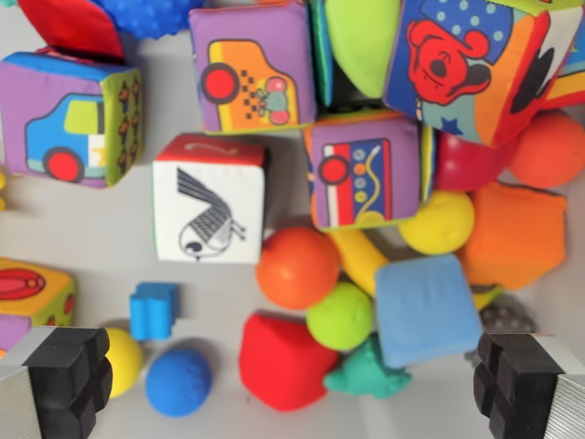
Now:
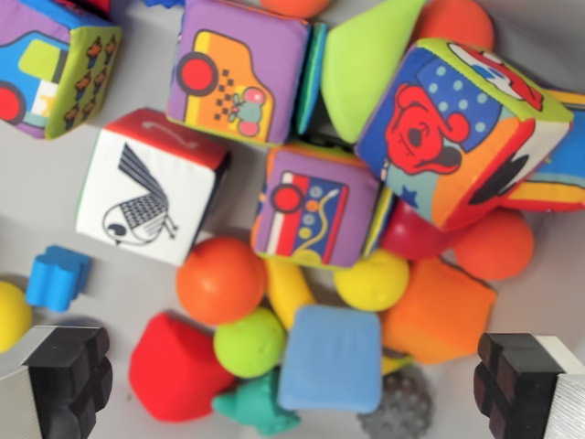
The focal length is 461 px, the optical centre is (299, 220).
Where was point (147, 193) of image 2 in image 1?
[209, 206]
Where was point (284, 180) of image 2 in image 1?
[326, 154]
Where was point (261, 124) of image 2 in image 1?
[290, 109]
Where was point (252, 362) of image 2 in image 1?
[349, 333]
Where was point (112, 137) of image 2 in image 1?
[165, 166]
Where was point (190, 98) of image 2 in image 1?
[220, 107]
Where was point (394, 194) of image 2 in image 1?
[435, 130]
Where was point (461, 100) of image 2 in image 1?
[471, 17]
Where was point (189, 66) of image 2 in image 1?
[211, 78]
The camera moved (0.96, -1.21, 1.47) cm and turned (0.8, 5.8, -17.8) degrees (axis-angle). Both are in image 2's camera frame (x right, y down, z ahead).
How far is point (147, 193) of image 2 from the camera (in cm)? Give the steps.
Match in image 1: (209, 206)
Lens distortion: small
With the camera's turn undone = (209, 206) rotated by (-0.8, -5.8, 17.8) degrees = (168, 177)
Disparity in x = 168 − 147 = 21 px
Pixels from centre = 168 − 299 = -131 px
Depth = (focal length × move right − pixels from centre × move ahead) / disparity = (461 × 0.96 − (-131) × 1.47) / 21 = (442.56 − (-192.57)) / 21 = 635.13 / 21 = 30.2 cm
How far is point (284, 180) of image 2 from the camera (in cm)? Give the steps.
Match in image 1: (326, 154)
Lens distortion: small
With the camera's turn undone = (326, 154) rotated by (-0.8, -5.8, 17.8) degrees = (298, 165)
Disparity in y = 165 − 180 = -15 px
Pixels from centre = 165 − 220 = -55 px
Depth = (focal length × move down − pixels from centre × move ahead) / disparity = (461 × (-1.21) − (-55) × 1.47) / (-15) = (-557.81 − (-80.85)) / (-15) = -476.96 / (-15) = 31.8 cm
